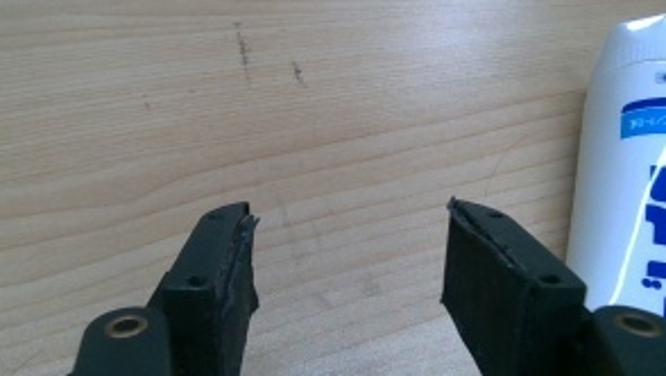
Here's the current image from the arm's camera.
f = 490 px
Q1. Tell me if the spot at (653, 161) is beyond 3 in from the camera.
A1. yes

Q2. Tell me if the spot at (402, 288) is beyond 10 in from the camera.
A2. no

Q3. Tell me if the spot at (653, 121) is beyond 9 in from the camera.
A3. no

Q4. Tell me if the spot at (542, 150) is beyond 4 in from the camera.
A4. yes

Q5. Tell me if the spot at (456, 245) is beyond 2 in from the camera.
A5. yes

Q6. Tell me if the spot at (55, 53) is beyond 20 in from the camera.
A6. no

